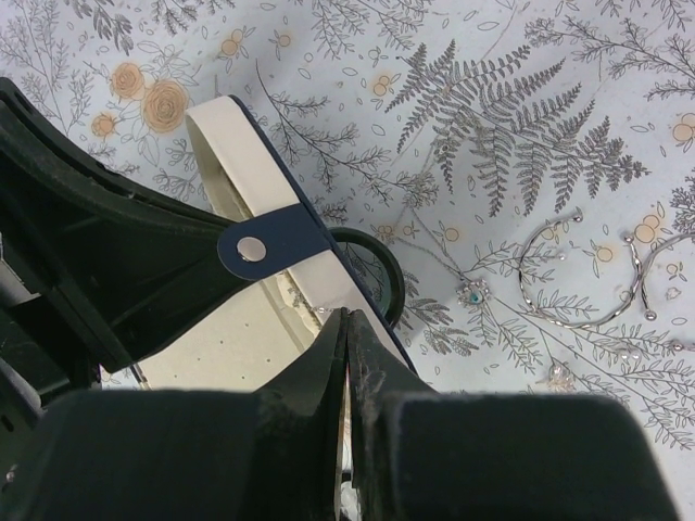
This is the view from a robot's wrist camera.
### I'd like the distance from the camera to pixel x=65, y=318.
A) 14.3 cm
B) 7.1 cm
A

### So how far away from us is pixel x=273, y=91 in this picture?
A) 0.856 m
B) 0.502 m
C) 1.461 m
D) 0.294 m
D

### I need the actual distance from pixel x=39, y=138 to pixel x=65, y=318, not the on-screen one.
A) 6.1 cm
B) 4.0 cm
A

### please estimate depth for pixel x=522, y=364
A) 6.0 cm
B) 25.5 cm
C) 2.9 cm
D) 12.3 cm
B

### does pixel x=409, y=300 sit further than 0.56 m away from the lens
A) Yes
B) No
B

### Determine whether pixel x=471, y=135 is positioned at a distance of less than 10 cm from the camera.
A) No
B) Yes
A

